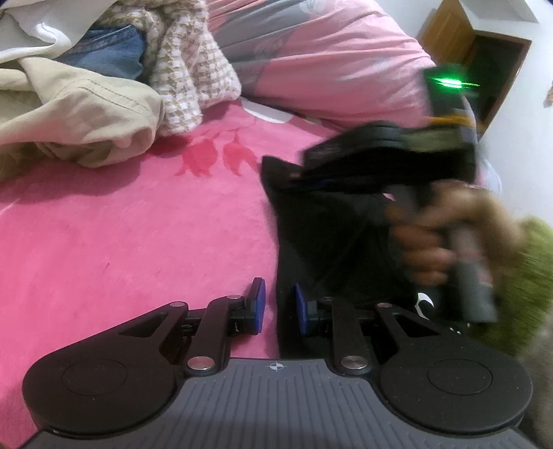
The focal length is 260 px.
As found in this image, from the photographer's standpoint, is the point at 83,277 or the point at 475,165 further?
the point at 475,165

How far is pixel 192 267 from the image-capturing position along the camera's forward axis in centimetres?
14.6

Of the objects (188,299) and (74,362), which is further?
(188,299)

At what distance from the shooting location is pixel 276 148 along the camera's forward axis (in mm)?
330

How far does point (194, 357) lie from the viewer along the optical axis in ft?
0.21

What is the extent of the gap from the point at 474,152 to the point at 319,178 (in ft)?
0.38

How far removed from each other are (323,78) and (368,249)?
319 millimetres

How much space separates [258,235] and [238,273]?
0.04 m

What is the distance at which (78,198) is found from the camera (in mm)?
138

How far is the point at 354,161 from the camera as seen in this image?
0.16 metres

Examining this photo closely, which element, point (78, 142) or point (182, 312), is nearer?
point (182, 312)

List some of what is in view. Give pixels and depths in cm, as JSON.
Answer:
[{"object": "black garment", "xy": [332, 242], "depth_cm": 20.3}]

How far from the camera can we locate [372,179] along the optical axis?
0.573 feet

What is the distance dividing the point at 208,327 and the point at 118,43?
20.9 cm

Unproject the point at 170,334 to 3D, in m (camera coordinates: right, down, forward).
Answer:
(-0.034, 0.035, 0.074)

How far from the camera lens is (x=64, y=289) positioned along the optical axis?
9.4cm

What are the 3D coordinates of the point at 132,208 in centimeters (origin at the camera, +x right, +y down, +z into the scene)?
(-9.7, -1.1, 15.7)

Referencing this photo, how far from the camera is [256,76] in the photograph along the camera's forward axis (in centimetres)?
38.6
